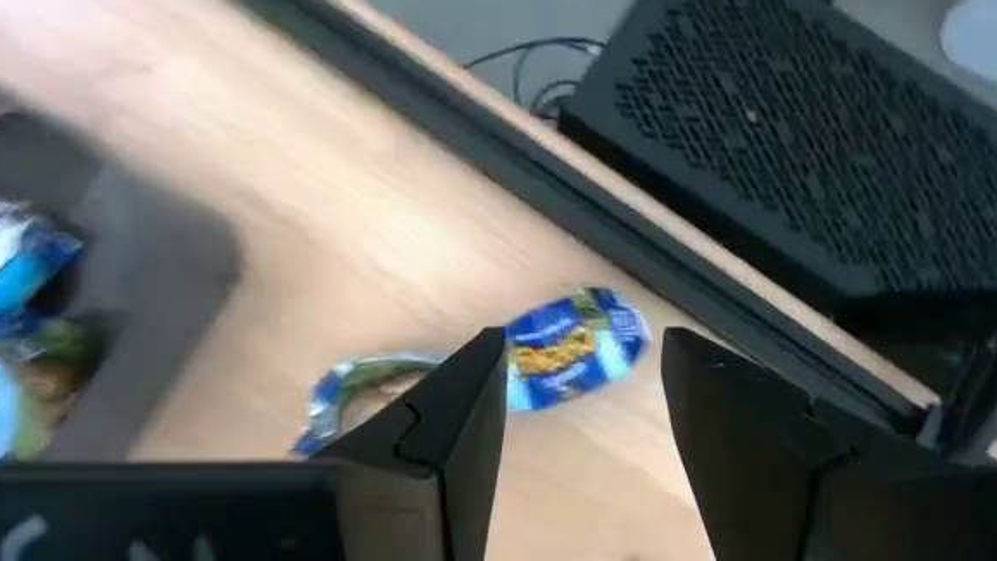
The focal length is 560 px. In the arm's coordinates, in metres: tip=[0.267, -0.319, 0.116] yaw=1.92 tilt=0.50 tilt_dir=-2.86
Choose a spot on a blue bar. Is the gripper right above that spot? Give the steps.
Blue bar: at (571, 342)
Spot straight below the gripper: (552, 342)
Gap right in the picture ≈ 0.007 m
Gap up in the picture ≈ -0.001 m
Picture right, in the arm's axes = (cos(yaw), sin(yaw)) = (cos(1.92), sin(1.92)) = (-0.342, 0.940)
Picture up, in the arm's axes = (-sin(yaw), cos(yaw)) = (-0.940, -0.342)
Move = gap right × picture right + gap up × picture up = 0.007 × (-0.342, 0.940) + (-0.001) × (-0.940, -0.342) = (-0.001, 0.007) m
New position = tip + move = (0.267, -0.319) + (-0.001, 0.007) = (0.266, -0.312) m
Length of the move = √((-0.001)² + 0.007²) = 0.007 m
Lined up (within 0.02 m)? 0.007 < 0.02, so yes
